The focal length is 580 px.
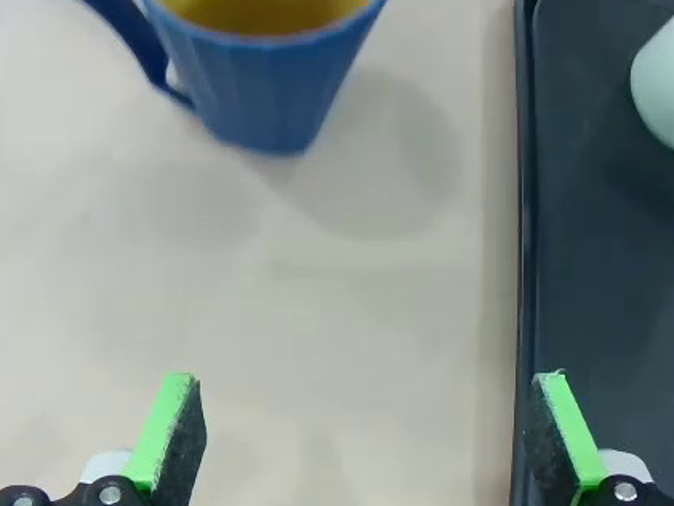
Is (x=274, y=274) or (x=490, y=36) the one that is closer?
(x=274, y=274)

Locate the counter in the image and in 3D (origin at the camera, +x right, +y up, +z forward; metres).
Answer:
(335,285), at (-0.001, -0.014, 0.248)

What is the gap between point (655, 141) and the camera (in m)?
0.275

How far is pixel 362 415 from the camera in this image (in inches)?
9.47

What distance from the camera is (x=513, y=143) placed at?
0.876 feet

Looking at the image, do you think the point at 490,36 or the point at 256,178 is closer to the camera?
the point at 256,178

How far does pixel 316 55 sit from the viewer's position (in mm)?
146

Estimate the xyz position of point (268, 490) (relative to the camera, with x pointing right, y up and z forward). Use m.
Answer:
(-0.030, -0.101, 0.231)

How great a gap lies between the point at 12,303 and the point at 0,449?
67 millimetres

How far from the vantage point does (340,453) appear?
0.777 ft

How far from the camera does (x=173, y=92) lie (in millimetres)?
241

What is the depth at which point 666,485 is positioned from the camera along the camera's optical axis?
24.7 cm

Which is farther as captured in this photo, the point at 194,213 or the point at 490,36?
the point at 490,36

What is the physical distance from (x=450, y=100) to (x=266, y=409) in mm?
165

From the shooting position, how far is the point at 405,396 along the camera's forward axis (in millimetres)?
244

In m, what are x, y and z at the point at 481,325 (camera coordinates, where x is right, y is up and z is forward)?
(0.064, -0.033, 0.252)

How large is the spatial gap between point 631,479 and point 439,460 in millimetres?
162

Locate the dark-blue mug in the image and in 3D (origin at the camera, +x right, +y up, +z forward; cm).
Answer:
[263,4], at (-3.2, 10.4, 22.5)

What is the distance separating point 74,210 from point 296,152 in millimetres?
104
